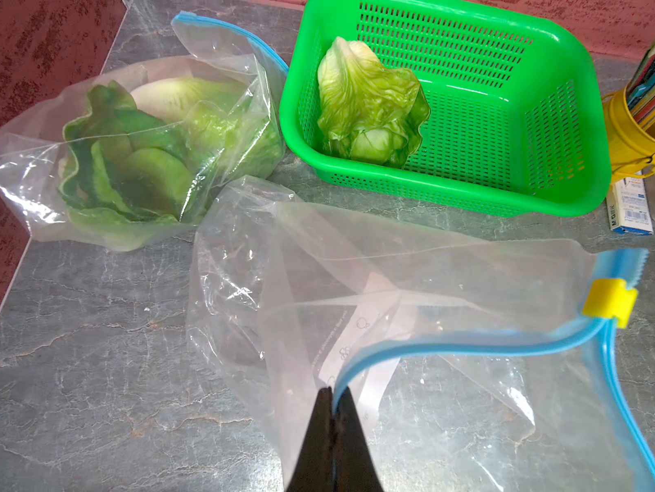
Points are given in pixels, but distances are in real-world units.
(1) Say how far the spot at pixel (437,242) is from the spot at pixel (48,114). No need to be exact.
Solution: roughly 39 centimeters
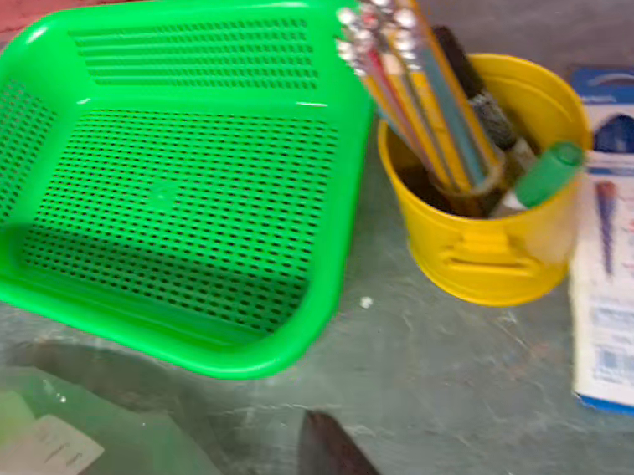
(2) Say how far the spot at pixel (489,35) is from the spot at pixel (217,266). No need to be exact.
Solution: roughly 27 centimeters
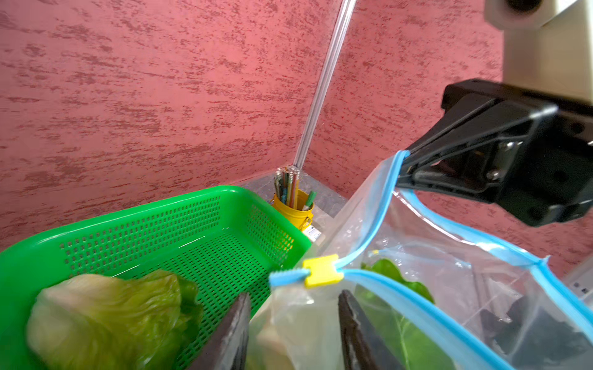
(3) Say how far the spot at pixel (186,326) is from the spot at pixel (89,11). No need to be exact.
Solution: roughly 41 centimeters
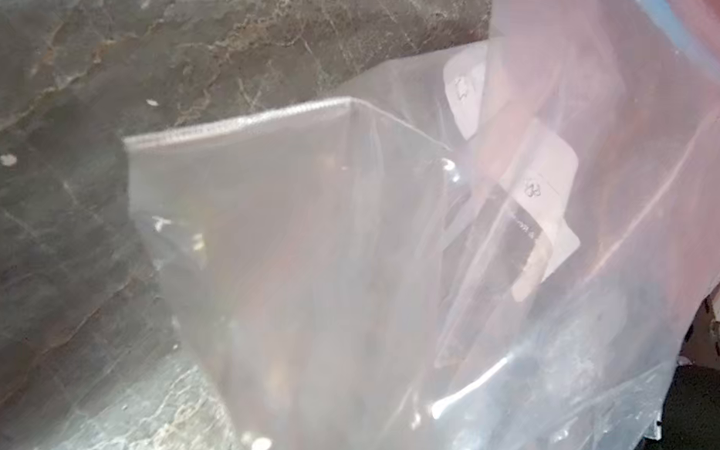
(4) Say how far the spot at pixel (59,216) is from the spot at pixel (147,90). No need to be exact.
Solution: roughly 4 centimeters
